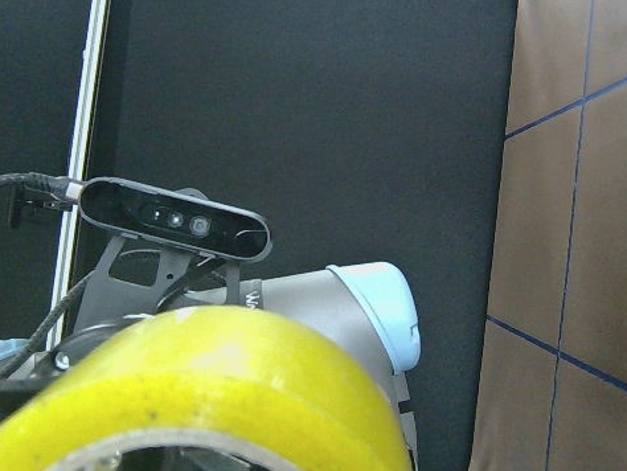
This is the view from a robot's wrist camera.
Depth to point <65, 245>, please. 124 centimetres
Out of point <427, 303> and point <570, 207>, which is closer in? point <570, 207>
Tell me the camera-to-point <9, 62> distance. 131 centimetres
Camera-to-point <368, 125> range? 133 centimetres
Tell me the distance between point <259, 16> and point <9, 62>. 54 centimetres
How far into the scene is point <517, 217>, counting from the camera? 119 centimetres
